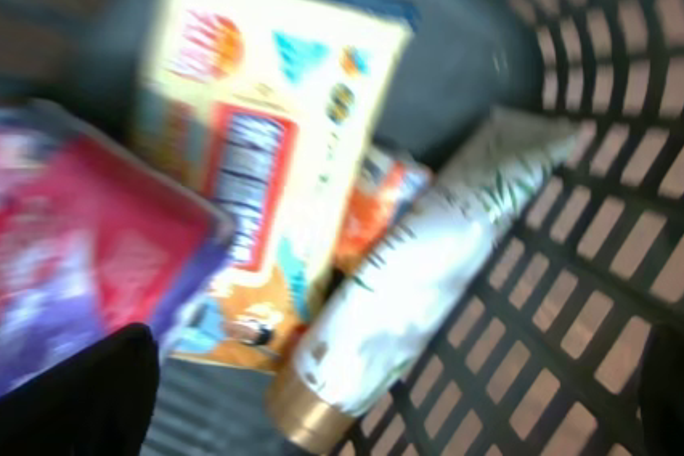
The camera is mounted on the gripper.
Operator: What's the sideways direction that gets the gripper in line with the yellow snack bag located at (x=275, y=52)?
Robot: Left.
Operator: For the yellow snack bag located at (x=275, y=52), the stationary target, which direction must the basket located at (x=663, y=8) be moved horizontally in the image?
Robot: Left.
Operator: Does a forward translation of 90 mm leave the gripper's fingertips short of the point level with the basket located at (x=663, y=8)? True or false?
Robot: True.
